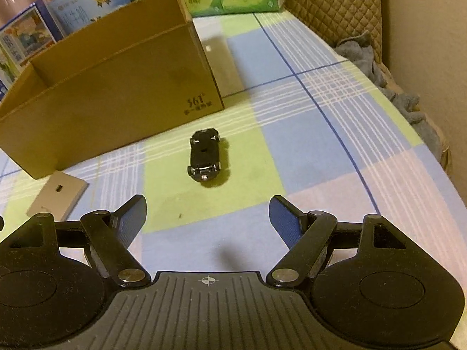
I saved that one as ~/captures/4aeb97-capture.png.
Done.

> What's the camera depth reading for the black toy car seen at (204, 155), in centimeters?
27.0 cm
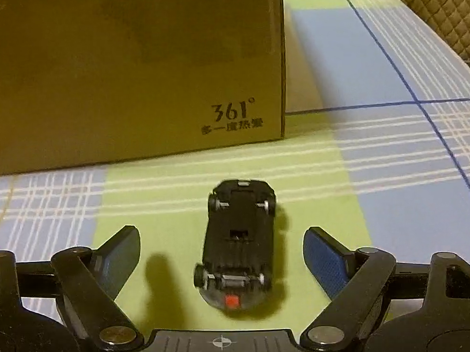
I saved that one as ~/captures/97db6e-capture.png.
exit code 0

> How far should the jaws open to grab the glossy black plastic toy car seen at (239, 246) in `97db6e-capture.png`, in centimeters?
3.1 cm
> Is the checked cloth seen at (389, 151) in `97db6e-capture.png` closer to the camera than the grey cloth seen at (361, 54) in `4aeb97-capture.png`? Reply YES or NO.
YES
